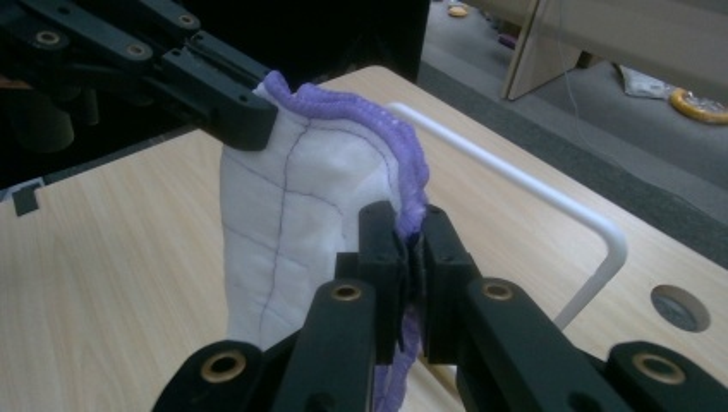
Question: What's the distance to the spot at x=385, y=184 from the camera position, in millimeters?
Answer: 111 millimeters

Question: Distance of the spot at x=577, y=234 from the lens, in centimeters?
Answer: 41.1 centimeters

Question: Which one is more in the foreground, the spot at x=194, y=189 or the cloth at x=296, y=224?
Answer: the cloth at x=296, y=224

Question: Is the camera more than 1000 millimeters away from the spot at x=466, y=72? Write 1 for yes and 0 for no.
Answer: 1

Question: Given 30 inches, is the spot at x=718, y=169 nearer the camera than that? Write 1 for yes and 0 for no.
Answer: 0

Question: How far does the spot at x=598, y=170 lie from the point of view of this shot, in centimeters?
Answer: 142.0 centimeters

